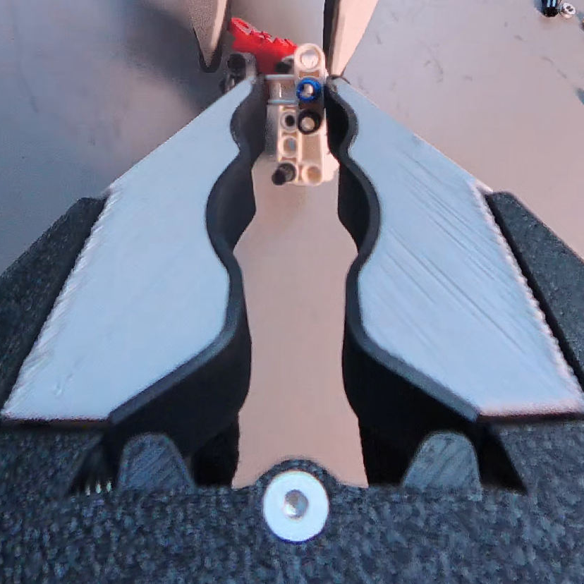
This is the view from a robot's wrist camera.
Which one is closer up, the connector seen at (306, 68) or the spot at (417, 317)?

the spot at (417, 317)

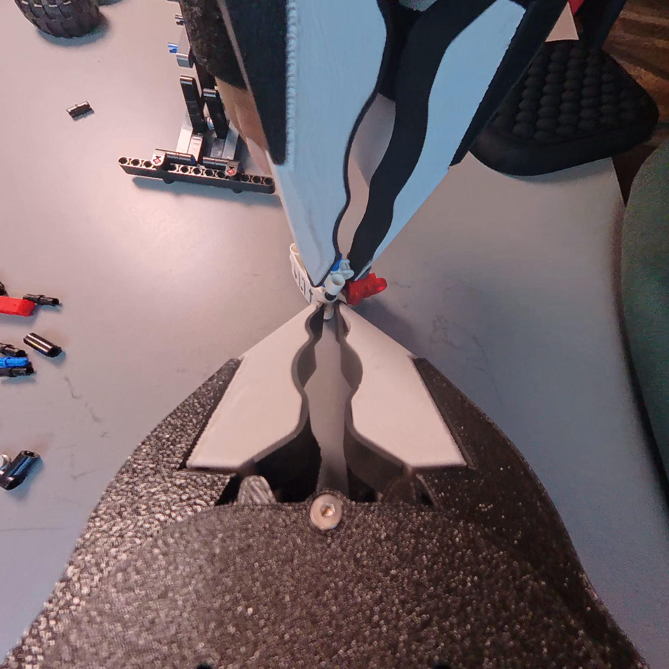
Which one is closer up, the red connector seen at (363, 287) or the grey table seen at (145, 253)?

the red connector

